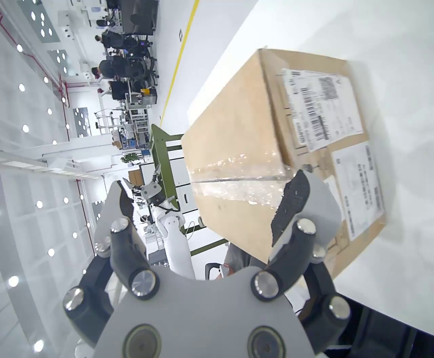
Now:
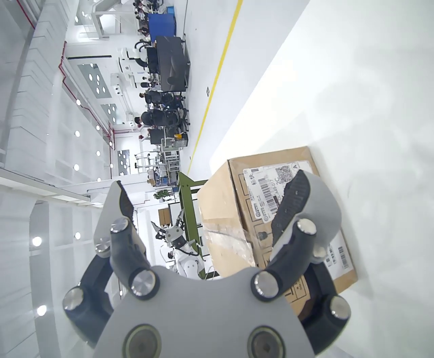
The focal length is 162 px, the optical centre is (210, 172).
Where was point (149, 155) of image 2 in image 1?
[112, 113]
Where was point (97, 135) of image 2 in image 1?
[46, 89]
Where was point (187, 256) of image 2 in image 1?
[167, 213]
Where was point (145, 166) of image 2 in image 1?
[109, 127]
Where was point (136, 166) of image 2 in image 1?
[97, 127]
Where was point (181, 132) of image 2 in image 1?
[149, 86]
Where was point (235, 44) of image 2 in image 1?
out of view
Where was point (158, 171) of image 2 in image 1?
[124, 132]
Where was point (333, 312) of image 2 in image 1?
on the gripper
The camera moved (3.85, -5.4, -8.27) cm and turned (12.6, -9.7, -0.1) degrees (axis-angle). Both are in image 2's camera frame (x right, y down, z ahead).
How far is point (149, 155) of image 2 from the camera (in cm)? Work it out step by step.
In image 1: (112, 113)
Lens distortion: small
Without the rotation = (112, 113) rotated by (-12.6, 9.7, 0.1) degrees = (150, 154)
Shift in x = 150 - 149 = 1 px, too small to triangulate
Estimated depth ≈ 629.9 cm
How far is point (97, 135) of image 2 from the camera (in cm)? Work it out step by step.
In image 1: (46, 89)
Lens distortion: too large to triangulate
Estimated depth ≈ 651.2 cm
